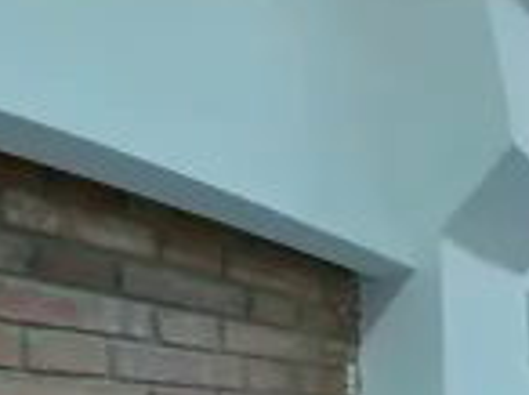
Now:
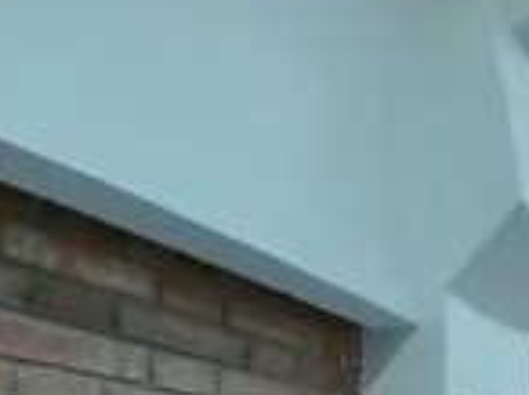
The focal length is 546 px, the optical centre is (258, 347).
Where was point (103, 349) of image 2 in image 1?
[108, 308]
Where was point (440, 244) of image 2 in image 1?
[433, 189]
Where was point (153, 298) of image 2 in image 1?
[154, 255]
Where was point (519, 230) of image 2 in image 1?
[512, 172]
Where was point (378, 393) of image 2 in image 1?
[377, 338]
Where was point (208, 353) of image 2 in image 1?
[210, 306]
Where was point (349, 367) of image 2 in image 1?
[348, 314]
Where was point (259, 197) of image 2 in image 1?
[252, 150]
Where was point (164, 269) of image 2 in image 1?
[163, 226]
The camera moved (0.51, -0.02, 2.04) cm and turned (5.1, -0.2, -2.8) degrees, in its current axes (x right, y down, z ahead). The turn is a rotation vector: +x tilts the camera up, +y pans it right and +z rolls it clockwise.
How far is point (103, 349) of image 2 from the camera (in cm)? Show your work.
Same point in image 1: (108, 308)
Lens distortion: small
With the camera's turn undone = (108, 308) rotated by (-5.1, 0.2, 2.8) degrees = (111, 349)
Shift in x = 111 - 103 = 8 px, too small to triangulate
Depth ≈ 70.6 cm
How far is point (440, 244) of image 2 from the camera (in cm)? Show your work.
Same point in image 1: (433, 189)
Lens distortion: too large to triangulate
Depth ≈ 99.8 cm
